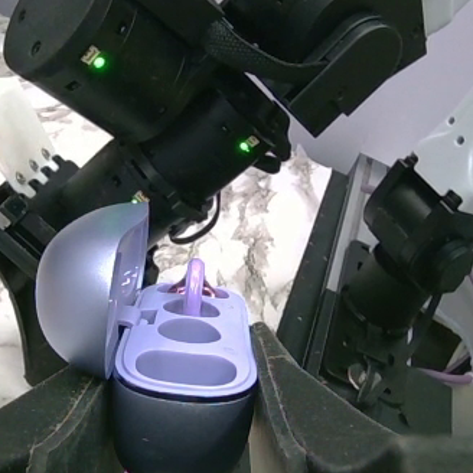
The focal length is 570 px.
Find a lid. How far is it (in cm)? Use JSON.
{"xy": [90, 270], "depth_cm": 9.3}
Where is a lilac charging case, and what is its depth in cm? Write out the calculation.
Pixel: (179, 368)
Endpoints: (82, 216), (233, 467)
Apparent size = √((233 − 82)² + (467 − 216)²) = 293 px
Real size ≈ 5.4 cm
Distance from the camera = focal length × real size ÷ apparent size = 570 × 5.4 ÷ 293 = 10.5 cm
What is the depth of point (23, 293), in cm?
30.0
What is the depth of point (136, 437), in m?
0.097
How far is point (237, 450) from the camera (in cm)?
10.2
